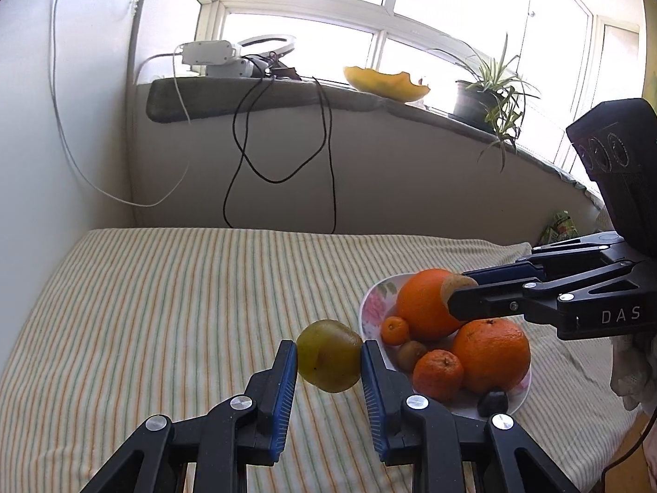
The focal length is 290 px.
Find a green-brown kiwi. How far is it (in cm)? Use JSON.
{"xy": [330, 355], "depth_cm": 11.4}
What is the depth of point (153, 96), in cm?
34.9
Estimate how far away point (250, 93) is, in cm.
39.3
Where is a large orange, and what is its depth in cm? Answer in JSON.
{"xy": [422, 303], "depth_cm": 22.7}
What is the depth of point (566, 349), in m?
0.278
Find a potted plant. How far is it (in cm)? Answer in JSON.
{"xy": [490, 92], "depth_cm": 45.1}
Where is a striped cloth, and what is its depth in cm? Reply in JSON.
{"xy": [172, 301], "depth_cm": 24.2}
